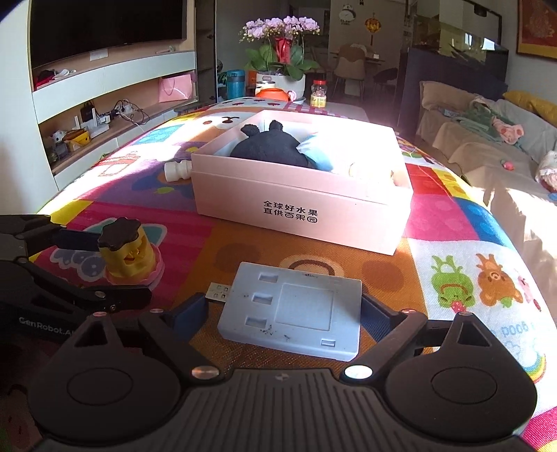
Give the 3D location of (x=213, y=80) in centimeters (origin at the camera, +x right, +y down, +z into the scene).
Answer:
(-78.1, -175.9, 251.6)

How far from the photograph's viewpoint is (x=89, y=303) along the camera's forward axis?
0.116 metres

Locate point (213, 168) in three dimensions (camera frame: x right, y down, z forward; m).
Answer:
(-0.061, -0.060, 0.223)

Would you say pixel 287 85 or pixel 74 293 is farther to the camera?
pixel 287 85

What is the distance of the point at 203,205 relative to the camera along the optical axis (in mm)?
253

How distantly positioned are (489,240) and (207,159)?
1.050ft

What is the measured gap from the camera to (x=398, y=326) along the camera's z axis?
79 millimetres

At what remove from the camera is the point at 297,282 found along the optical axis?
134 millimetres

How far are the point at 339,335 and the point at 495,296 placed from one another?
180 mm

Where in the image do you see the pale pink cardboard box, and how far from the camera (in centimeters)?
(295, 222), 23.0 centimeters

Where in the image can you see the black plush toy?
[269,147]

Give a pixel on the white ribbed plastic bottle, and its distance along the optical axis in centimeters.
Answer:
(178,171), 31.1 centimeters

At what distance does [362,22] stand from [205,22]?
12.654 feet

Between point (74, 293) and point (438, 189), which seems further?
point (438, 189)

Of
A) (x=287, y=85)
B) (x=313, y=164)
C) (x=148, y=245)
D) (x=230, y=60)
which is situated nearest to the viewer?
(x=148, y=245)

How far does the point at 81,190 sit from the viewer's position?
316 millimetres

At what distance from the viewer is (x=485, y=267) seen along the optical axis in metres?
0.202

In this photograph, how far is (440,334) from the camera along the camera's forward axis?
7.3 centimetres

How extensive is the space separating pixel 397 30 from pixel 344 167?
5799 mm

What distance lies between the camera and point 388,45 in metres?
3.928
